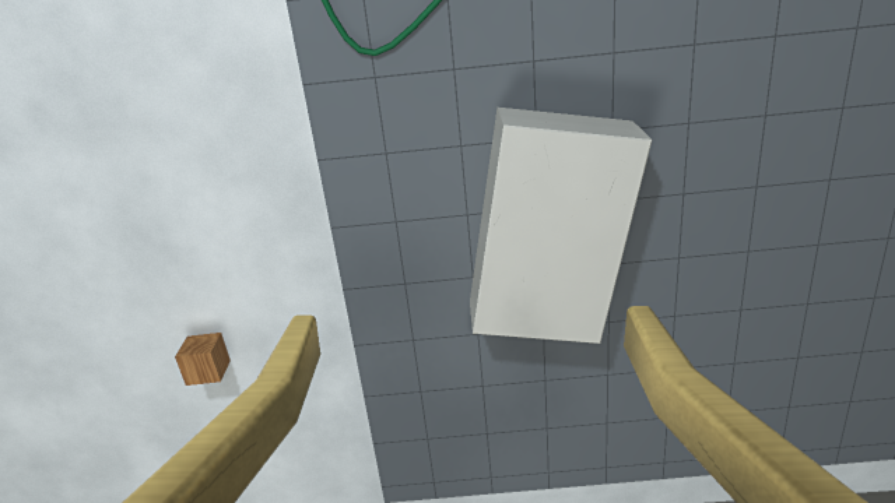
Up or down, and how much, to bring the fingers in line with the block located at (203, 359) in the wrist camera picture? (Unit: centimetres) 14.2 centimetres down
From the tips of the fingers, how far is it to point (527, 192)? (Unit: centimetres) Around 19.1 centimetres
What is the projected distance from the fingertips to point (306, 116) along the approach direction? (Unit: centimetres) Around 22.0 centimetres
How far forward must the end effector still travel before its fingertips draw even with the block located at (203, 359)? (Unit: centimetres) Around 20.2 centimetres
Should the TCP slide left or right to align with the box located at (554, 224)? Right
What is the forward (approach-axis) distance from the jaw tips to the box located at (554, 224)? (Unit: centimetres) Around 18.7 centimetres
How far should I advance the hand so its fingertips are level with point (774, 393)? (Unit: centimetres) Around 23.5 centimetres
